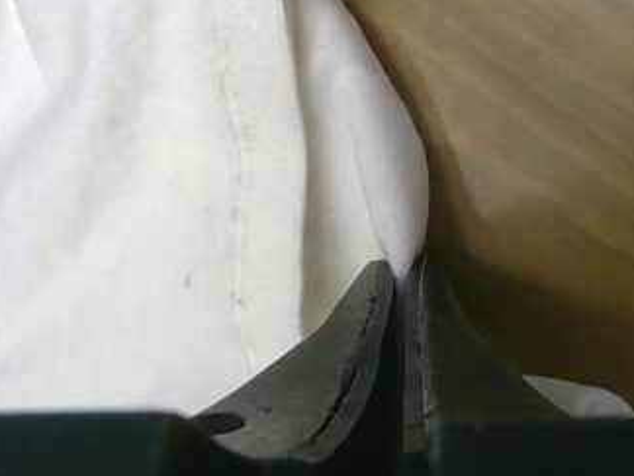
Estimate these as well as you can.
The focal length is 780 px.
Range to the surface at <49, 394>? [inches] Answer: Maybe 8.3 in.
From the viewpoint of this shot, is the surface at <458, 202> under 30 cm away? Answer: Yes.
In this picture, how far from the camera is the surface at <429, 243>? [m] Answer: Close to 0.147 m.
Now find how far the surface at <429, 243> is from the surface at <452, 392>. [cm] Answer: Around 6.7 cm.
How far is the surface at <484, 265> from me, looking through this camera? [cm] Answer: That's 14.1 cm.
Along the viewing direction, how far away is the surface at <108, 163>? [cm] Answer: 17.9 cm, roughly.
